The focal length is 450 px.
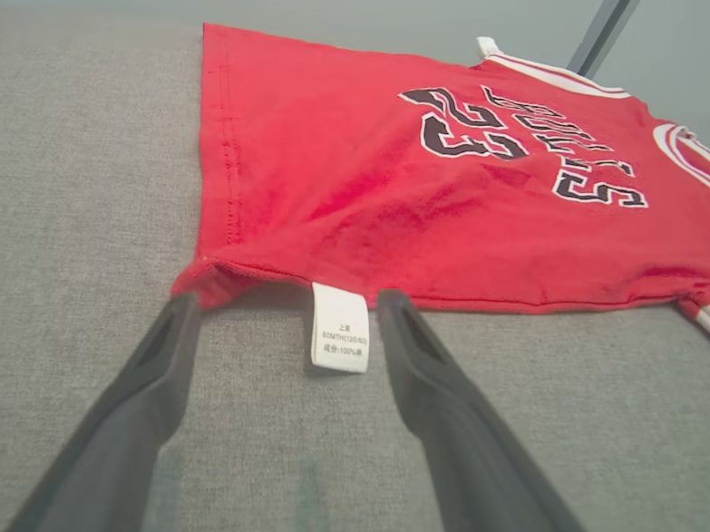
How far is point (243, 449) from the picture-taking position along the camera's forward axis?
0.482 ft

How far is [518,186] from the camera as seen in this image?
0.885 feet

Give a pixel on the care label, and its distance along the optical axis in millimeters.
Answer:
(340,326), 168 millimeters

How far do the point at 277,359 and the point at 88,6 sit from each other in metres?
0.716

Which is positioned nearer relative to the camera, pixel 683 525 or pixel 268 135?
pixel 683 525

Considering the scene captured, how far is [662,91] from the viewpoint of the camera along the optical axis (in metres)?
0.906

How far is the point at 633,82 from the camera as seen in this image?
87.9 centimetres

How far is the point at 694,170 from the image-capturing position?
35.7 cm

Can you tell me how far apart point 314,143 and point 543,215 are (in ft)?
0.432

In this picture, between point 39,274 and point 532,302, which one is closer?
point 39,274

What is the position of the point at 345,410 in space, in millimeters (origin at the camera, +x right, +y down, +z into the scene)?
(-4, 51, 165)

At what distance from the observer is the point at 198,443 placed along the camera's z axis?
14.3 centimetres

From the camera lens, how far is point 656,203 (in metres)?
0.300

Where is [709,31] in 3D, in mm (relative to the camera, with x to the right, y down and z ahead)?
(627, -416, 831)

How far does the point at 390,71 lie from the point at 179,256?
0.264m

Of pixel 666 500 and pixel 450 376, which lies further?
pixel 666 500

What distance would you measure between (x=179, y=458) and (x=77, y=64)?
0.863 ft

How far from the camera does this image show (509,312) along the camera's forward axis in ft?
0.693
